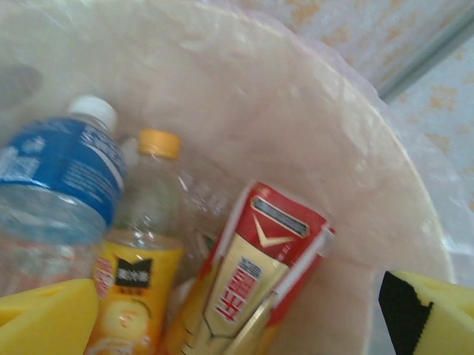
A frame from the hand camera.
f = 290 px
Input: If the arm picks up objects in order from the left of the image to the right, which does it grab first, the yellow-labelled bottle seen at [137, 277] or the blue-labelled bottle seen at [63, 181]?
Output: the blue-labelled bottle
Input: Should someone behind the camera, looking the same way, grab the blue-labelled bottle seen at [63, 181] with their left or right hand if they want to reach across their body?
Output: right
